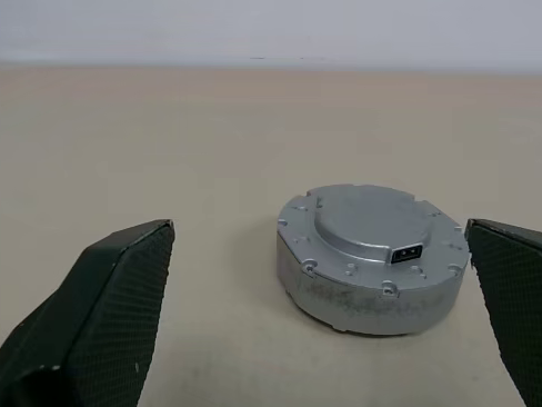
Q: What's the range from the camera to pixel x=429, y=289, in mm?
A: 168mm
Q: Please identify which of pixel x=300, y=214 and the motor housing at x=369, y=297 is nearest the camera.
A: the motor housing at x=369, y=297
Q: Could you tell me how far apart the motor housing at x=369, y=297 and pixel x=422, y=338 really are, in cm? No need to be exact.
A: 4cm
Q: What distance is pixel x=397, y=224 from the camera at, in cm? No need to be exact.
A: 19cm
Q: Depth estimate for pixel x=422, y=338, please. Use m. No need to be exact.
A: 0.18m
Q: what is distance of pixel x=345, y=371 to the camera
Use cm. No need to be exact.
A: 17cm
